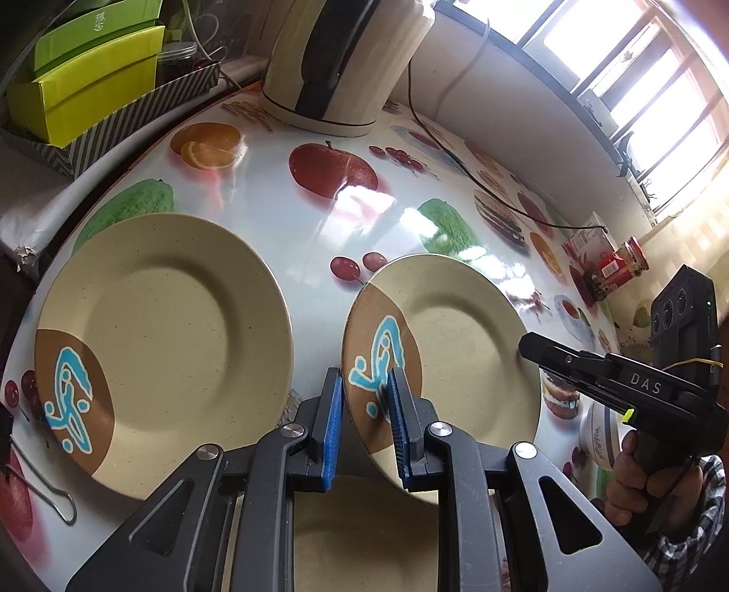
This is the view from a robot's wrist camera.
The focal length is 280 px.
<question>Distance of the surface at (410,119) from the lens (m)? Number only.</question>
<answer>0.369</answer>
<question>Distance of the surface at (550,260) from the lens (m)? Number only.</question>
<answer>0.345</answer>
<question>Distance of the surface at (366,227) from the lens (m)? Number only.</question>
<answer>0.206</answer>
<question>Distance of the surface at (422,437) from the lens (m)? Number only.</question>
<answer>0.075</answer>
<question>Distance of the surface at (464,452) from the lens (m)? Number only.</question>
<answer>0.066</answer>
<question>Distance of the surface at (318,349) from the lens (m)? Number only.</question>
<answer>0.151</answer>
